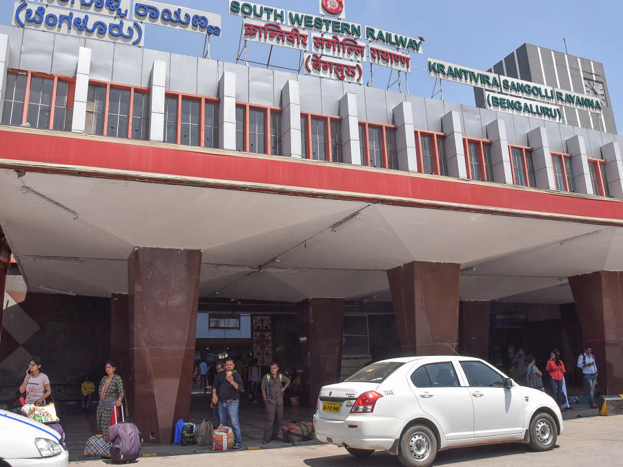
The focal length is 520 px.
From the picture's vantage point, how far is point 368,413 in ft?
24.4

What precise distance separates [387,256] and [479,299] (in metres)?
10.7

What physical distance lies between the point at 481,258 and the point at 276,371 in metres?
7.44

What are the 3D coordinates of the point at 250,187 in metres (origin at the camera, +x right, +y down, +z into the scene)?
(-1.17, -0.88, 9.80)

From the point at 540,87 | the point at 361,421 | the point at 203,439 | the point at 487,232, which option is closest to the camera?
the point at 361,421

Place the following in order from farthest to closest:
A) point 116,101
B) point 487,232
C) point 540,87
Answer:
point 540,87, point 116,101, point 487,232

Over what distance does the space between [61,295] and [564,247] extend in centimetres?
1994

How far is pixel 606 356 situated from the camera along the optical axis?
17.0m

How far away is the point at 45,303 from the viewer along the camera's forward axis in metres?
22.3

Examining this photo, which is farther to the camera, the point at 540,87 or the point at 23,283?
the point at 540,87

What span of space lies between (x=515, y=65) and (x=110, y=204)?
186 feet

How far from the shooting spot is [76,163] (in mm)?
8784

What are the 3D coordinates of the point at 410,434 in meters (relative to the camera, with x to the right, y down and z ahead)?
(1.42, 2.89, 7.57)

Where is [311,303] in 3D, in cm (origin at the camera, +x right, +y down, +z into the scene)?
(-1, 274, 2044)

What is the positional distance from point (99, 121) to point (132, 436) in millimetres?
15164

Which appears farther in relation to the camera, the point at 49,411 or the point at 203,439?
the point at 203,439

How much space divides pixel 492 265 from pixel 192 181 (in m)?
11.8

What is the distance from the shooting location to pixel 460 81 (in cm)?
3028

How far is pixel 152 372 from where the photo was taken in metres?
11.5

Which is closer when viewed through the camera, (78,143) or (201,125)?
(78,143)

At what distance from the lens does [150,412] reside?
11409 millimetres

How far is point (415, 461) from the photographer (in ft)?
24.8

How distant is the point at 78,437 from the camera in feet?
41.5
